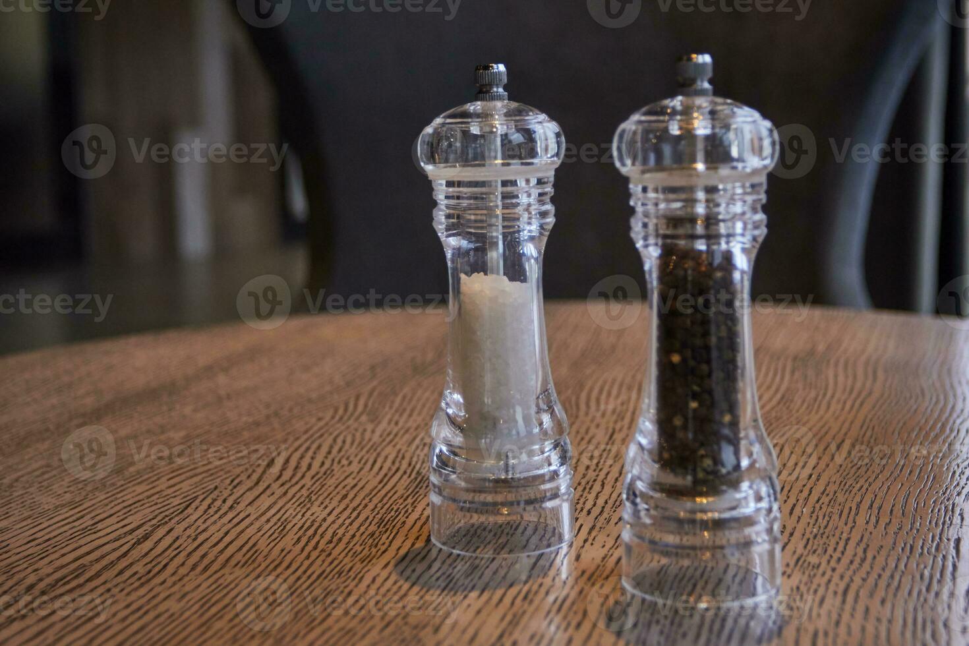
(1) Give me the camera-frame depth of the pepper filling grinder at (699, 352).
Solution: 19.4 inches
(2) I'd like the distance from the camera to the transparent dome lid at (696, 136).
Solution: 18.8 inches
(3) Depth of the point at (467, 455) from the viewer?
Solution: 21.6 inches
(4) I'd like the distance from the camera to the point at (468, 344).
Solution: 21.4 inches
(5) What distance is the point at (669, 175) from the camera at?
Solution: 18.9 inches
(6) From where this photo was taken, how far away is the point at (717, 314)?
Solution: 19.3 inches
